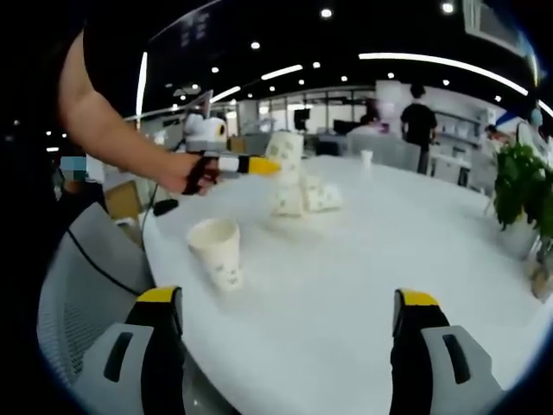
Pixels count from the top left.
How much extra depth does point 383,197 have over the table @ 389,259? Tell me briefly. Approximately 10.1 inches.
Which one is more distant from the lens: point 428,133 or the cup @ 218,251? Tell me briefly. Probably point 428,133.
Which object lies further away from the lens, point 147,170 or point 398,96? Answer in a sentence. Point 398,96 is more distant.
Is it more than 500 inches from the camera to point 270,102? Yes or no? no
From the camera's point of view, how much farther is point 422,177 than point 359,310? Answer in a sentence. Depth difference is 23.2 inches.
How long would a straight line from point 422,177 to the table @ 389,259 be? Tell me briefly. Somewhere around 31.5 inches.
